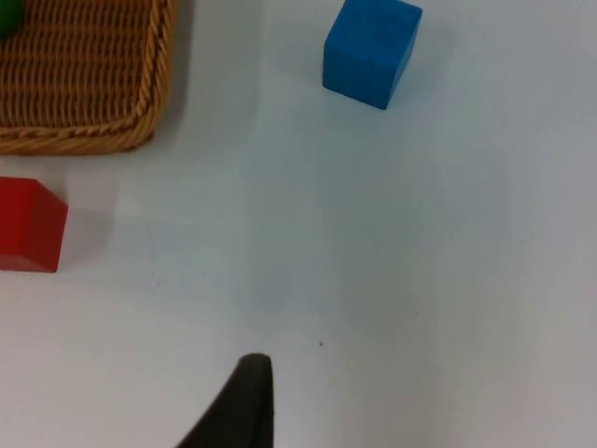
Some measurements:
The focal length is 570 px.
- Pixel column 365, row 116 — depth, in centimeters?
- 40.4 cm
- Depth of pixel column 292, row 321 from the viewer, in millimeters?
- 361 mm
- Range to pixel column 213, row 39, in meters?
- 0.425 m
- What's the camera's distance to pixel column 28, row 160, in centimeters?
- 39.6 cm
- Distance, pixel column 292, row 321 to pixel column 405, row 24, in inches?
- 8.0 in
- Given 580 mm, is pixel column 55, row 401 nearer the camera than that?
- yep
